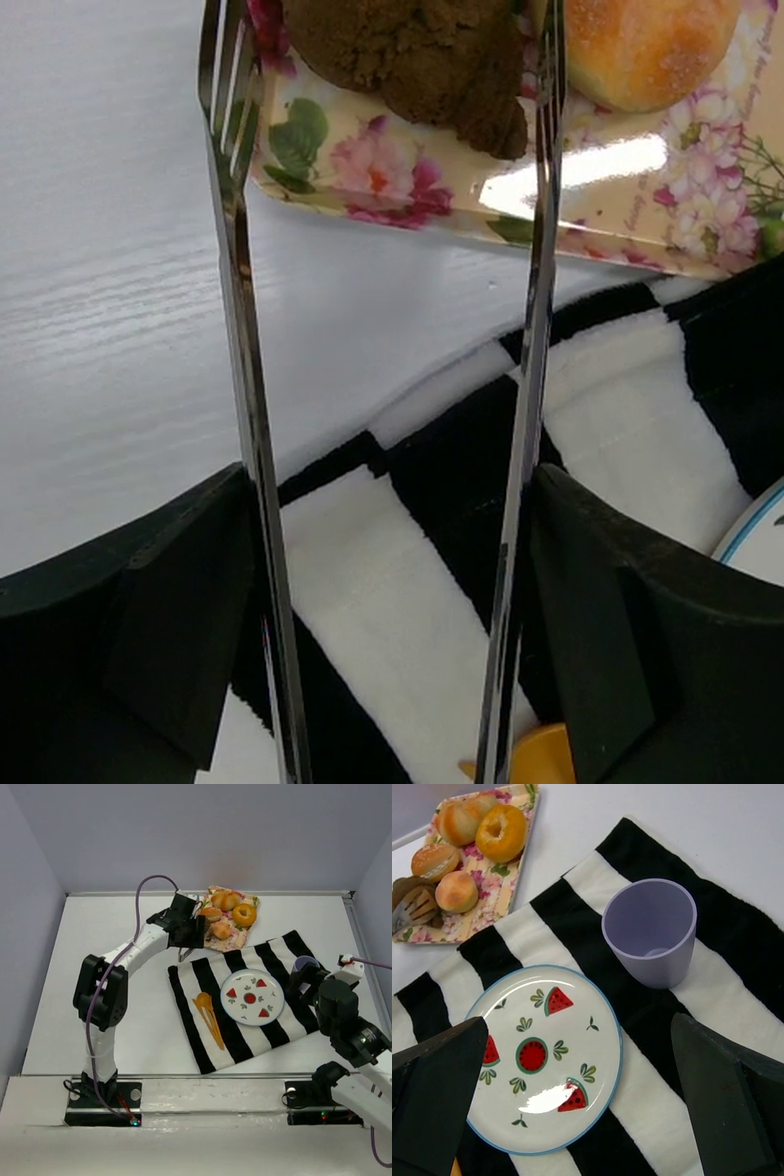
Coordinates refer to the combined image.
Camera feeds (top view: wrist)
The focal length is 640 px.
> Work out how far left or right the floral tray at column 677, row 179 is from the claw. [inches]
Right: 3.9 in
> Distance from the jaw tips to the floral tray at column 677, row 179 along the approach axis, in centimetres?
12.6 cm
